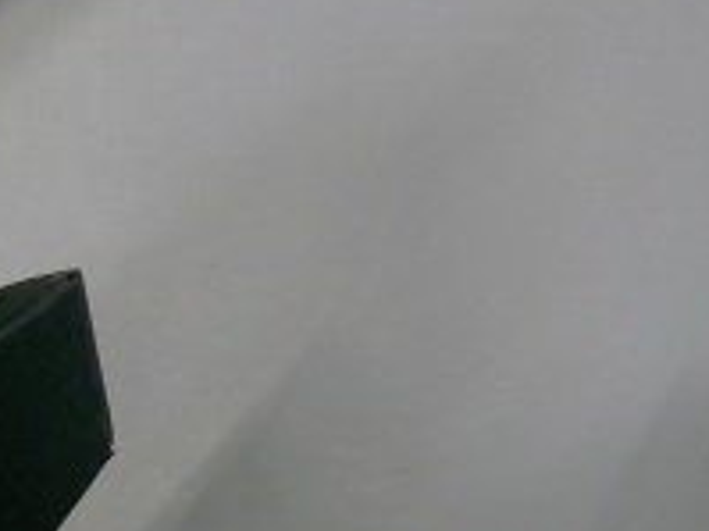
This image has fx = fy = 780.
From where the picture was taken, the point at (55, 269) is about 0.140 m away.
The point at (361, 322) is at a depth of 0.123 m.
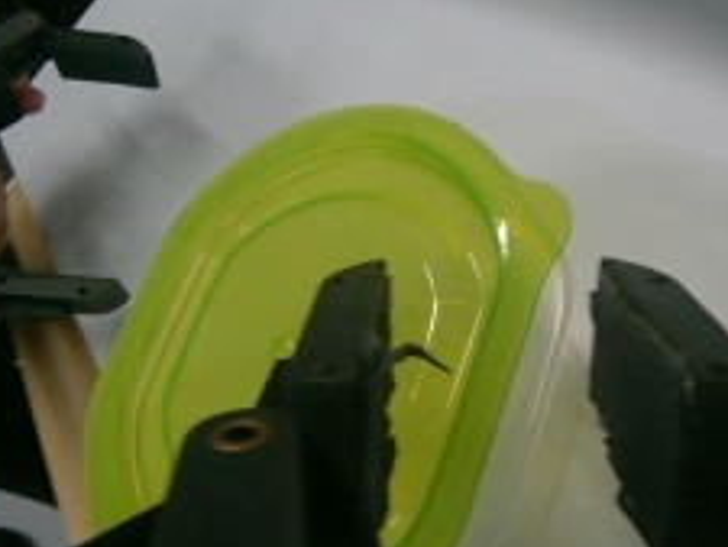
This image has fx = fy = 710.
From where the picture was taken, the point at (710, 425) is about 0.069 m away.
The point at (606, 24) is at a depth of 0.198 m.
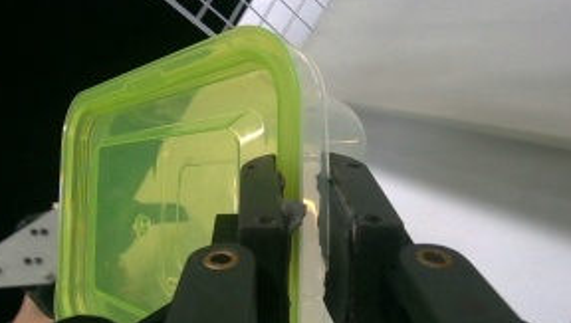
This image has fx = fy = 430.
From where the picture was taken, the point at (488, 250) is about 0.223 m away.
The point at (227, 234) is at a depth of 0.091 m.
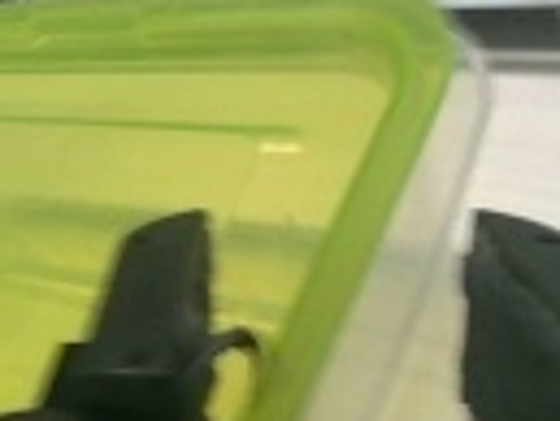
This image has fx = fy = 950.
From where the picture was taken, the point at (327, 284) is about 0.106 m away.
The point at (505, 184) is at a depth of 0.166 m.
